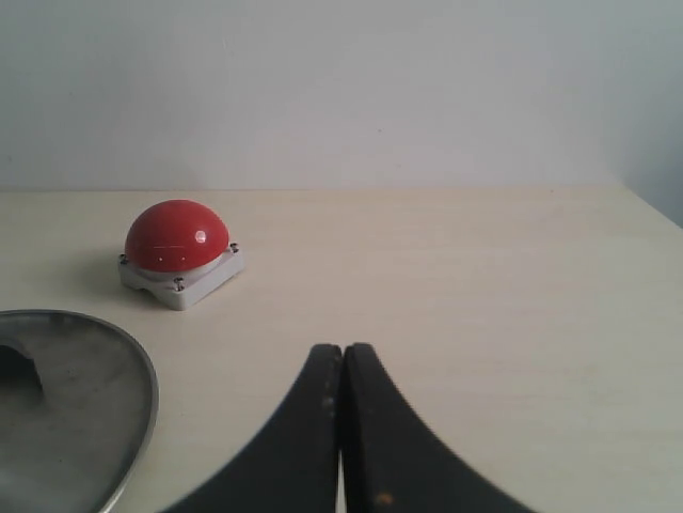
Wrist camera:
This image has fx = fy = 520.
> The point at <669, 434> and the point at <380, 232>: how much farther off is the second one?
About 24.3 centimetres
> The red button located at <176, 236> and the point at <610, 108>: how much farther off is the second one?
About 19.5 centimetres
> The point at <266, 326> and the point at <224, 87>: how much farther off is the second one?
About 17.4 centimetres
> Tell me how far into the scene the point at <548, 277> sits, measured from the camera.
About 49.8 centimetres
